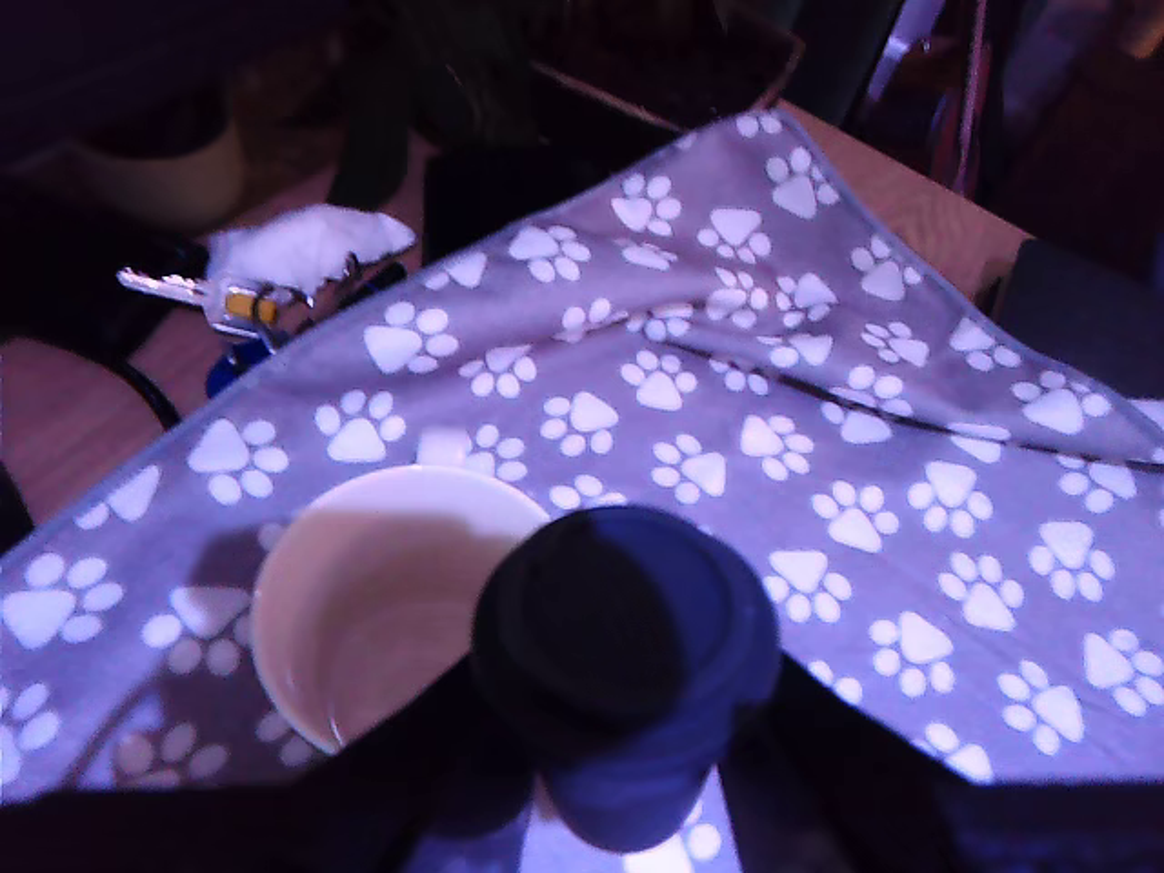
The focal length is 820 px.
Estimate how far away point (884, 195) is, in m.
0.462
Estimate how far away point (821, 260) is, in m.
0.391
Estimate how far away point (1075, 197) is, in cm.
167.7
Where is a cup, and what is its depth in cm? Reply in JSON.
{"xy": [370, 586], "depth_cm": 25.9}
